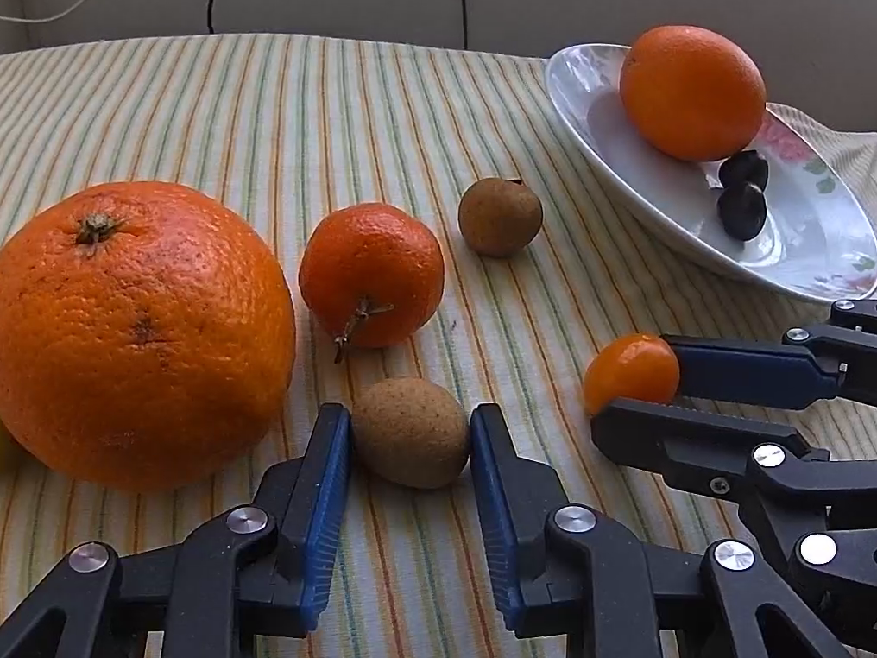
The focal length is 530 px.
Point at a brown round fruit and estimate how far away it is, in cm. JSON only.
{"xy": [500, 217], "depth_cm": 16.0}
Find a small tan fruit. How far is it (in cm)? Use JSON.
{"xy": [411, 431], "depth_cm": 10.8}
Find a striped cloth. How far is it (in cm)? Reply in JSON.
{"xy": [267, 116], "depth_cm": 20.4}
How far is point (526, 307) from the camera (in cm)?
16.1
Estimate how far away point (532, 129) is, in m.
0.230
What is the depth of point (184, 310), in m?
0.085
